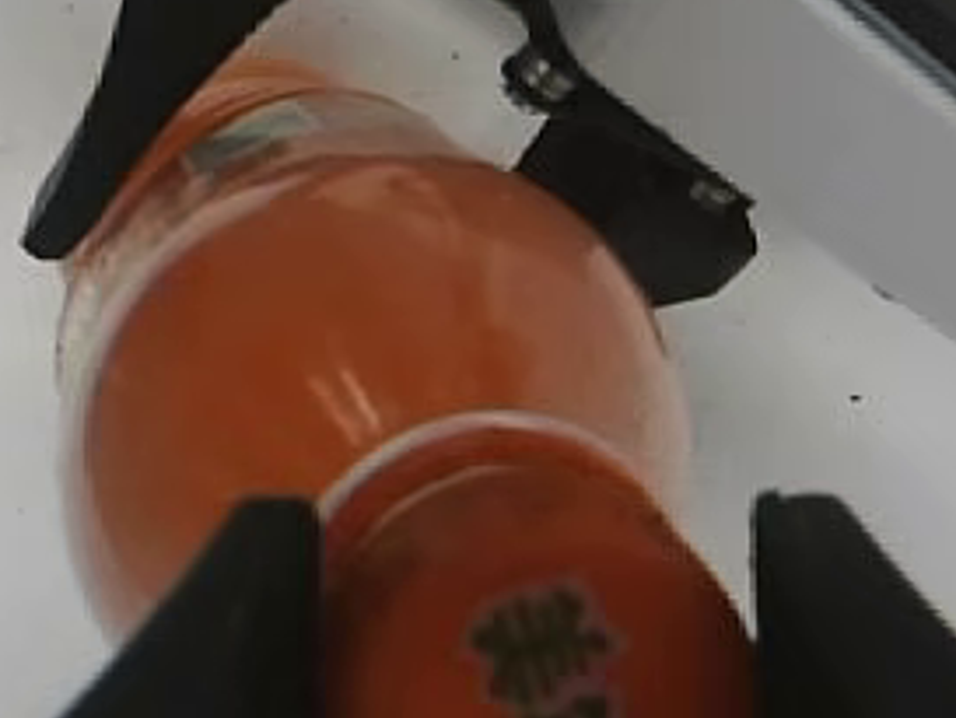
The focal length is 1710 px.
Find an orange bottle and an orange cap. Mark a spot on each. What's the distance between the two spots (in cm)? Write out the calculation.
Orange bottle: pixel (327, 306), depth ≈ 14.8 cm
Orange cap: pixel (537, 663), depth ≈ 10.8 cm
Difference across the image ≈ 2.9 cm
Depth difference = 14.8 - 10.8 = 4.0 cm
Straight-line distance = √(difference across the image² + depth difference²) = √(2.9² + 4.0²) = 4.9 cm
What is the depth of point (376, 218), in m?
0.156
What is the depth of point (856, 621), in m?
0.098
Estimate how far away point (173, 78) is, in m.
0.227
